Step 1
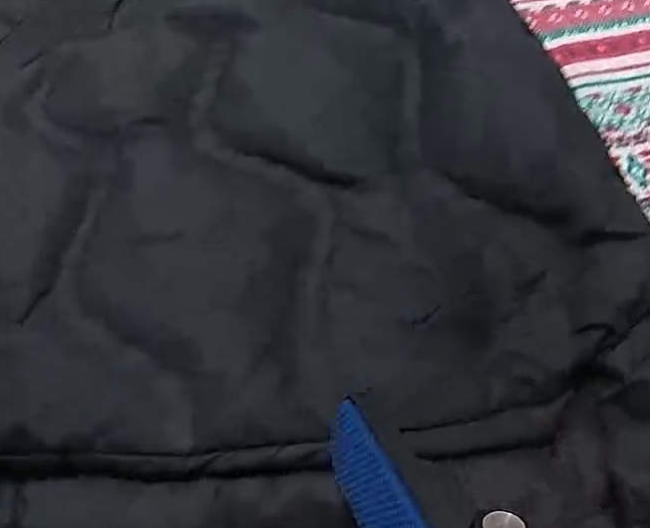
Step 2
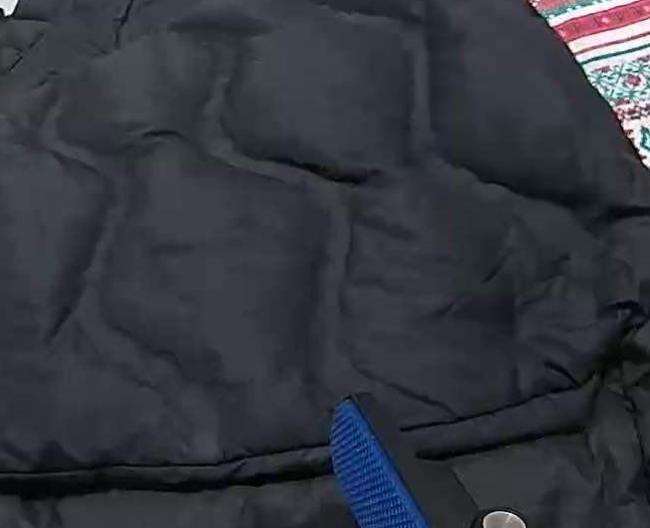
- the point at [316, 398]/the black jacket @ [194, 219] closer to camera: the point at [316, 398]
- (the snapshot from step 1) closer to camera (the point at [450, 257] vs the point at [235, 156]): the point at [450, 257]
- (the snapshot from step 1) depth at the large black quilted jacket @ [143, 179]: 19.3 cm
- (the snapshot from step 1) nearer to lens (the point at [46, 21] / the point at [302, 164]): the point at [302, 164]
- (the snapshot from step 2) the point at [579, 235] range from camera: 15.1 cm
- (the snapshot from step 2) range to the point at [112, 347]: 15.8 cm
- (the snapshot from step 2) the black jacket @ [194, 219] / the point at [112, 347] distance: 4.3 cm
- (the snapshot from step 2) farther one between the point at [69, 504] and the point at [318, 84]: the point at [318, 84]
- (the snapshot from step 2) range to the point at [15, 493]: 14.8 cm
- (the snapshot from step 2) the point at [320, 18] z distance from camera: 20.9 cm
